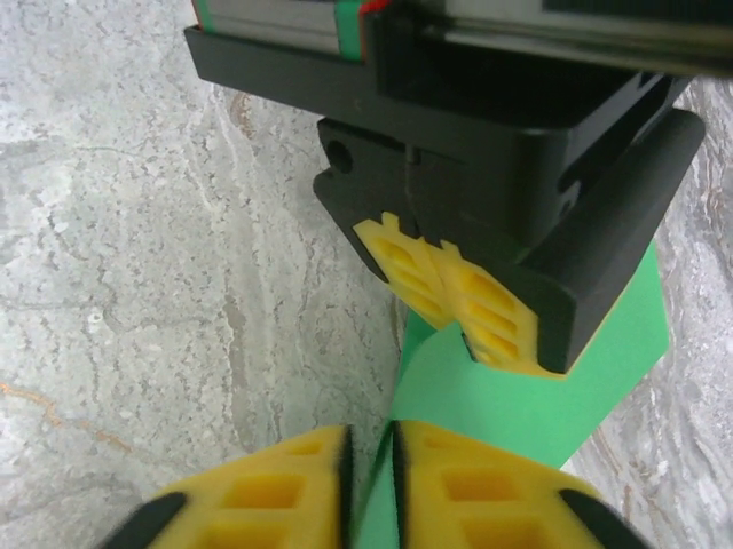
The camera depth at the surface at column 198, row 178 is 0.145 m.
For the surface at column 116, row 490 versus the surface at column 647, row 406, the deeper object is the surface at column 647, row 406.
Between the grey marbled table at column 138, row 229 and the surface at column 17, row 450, the greater distance from the camera belongs to the grey marbled table at column 138, row 229.
The depth of the surface at column 105, row 181 exceeds that of the surface at column 290, row 46 by 0.068 m.
The range from the camera to the surface at column 493, row 387 is 0.143 m.
